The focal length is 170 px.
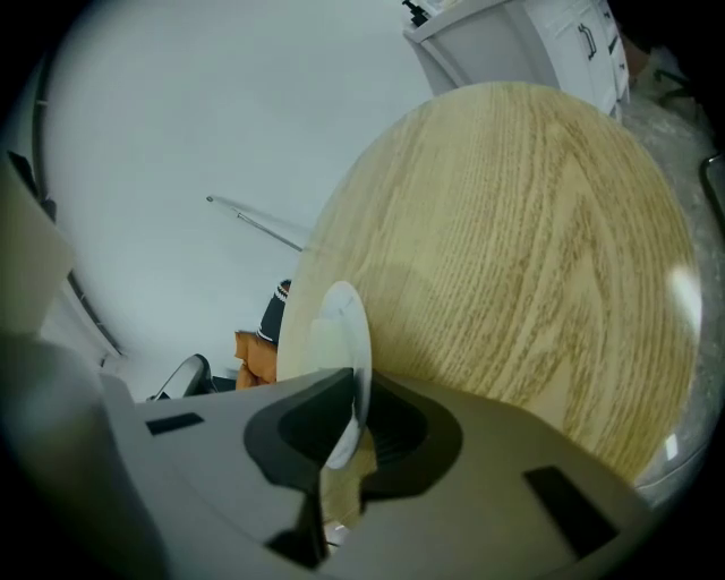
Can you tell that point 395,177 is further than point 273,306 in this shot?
No

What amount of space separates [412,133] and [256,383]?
191.9cm

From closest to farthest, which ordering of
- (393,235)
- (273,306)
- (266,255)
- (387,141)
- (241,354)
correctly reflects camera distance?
(393,235) < (387,141) < (266,255) < (273,306) < (241,354)

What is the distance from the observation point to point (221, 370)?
181.8cm

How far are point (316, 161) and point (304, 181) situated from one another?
3.94 inches

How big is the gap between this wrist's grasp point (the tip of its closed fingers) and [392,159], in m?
0.263

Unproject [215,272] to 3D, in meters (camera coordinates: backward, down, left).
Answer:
(-0.829, -0.083, 0.865)

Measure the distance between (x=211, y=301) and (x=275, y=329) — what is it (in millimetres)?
512

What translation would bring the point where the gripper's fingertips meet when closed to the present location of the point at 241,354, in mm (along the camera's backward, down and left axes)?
(-1187, 553, 1073)

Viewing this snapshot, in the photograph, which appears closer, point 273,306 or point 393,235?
point 393,235

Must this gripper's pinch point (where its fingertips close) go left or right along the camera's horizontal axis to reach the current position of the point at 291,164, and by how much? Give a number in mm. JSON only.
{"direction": "left", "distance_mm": 278}

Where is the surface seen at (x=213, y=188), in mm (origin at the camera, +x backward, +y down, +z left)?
(-538, -422, 641)

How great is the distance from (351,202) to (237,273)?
92.8cm

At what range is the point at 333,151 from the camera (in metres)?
0.577

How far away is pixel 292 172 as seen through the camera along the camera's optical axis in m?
0.600

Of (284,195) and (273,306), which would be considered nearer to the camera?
(284,195)

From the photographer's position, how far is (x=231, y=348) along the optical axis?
144.5 centimetres

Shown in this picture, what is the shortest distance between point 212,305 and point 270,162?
41.33 inches

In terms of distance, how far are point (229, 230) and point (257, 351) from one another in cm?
102.5

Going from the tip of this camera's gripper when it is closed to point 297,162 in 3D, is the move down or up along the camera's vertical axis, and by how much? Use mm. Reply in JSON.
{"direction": "up", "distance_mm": 551}

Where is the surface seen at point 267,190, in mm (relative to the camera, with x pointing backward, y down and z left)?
(-624, -410, 405)

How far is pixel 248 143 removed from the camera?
468mm

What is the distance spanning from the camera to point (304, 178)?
62.9cm

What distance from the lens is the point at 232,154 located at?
1.561 ft

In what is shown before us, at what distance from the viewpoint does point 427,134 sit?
159mm

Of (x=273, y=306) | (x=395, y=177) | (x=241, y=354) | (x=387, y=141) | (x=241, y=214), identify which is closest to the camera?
(x=395, y=177)

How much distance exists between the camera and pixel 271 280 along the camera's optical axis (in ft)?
3.187
